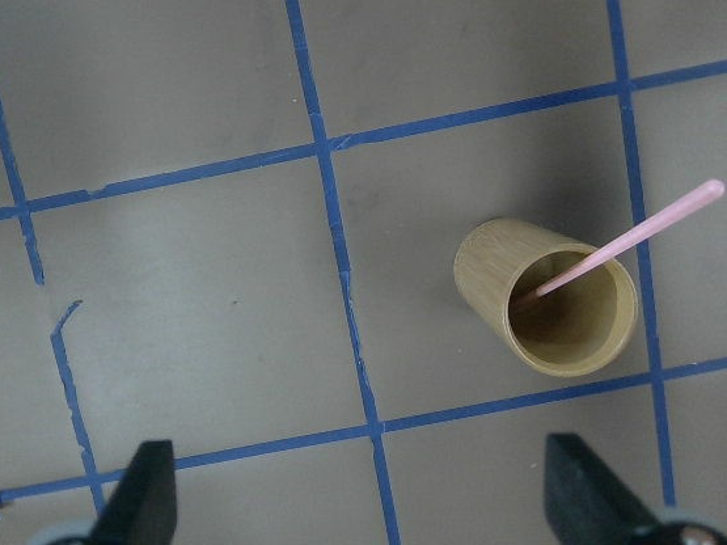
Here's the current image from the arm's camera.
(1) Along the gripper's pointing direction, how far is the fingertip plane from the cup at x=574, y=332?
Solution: 24.8 centimeters
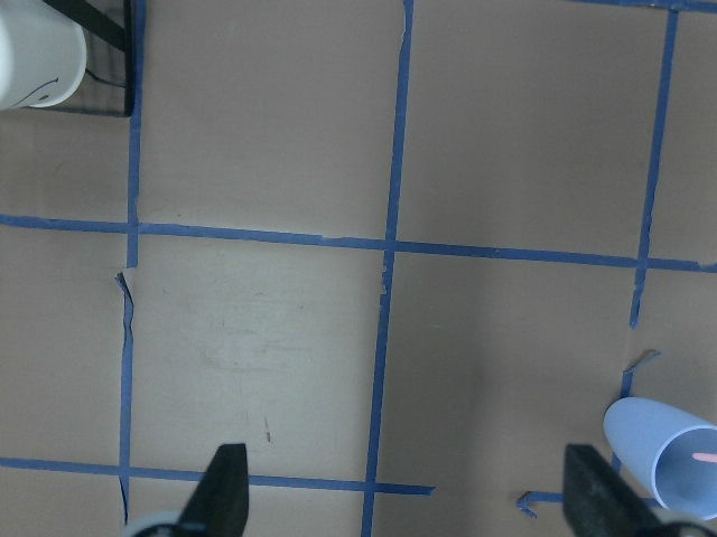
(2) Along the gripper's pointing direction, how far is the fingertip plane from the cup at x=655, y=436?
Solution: 25.0 centimeters
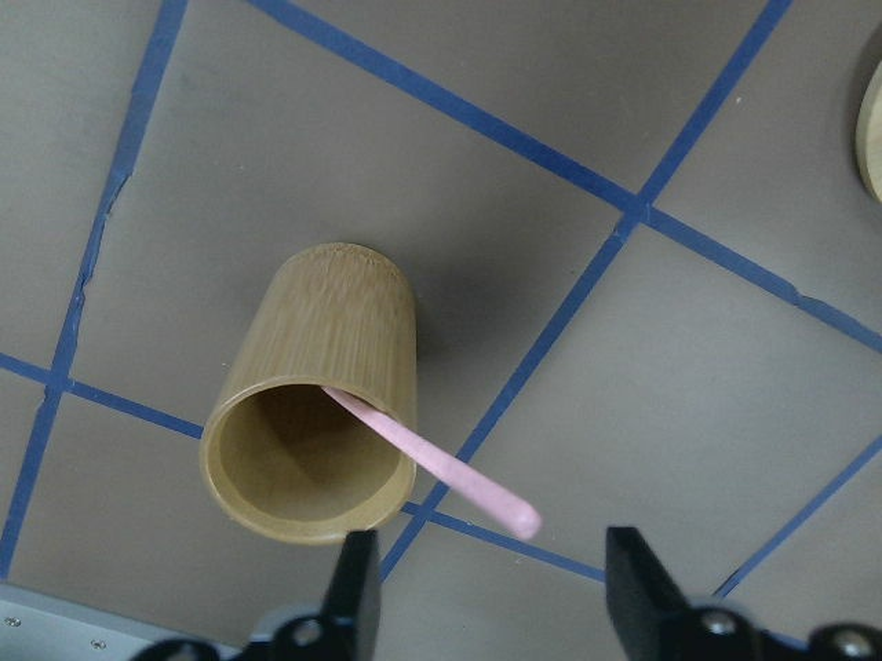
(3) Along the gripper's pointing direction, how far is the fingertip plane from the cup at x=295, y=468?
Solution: 12.9 centimeters
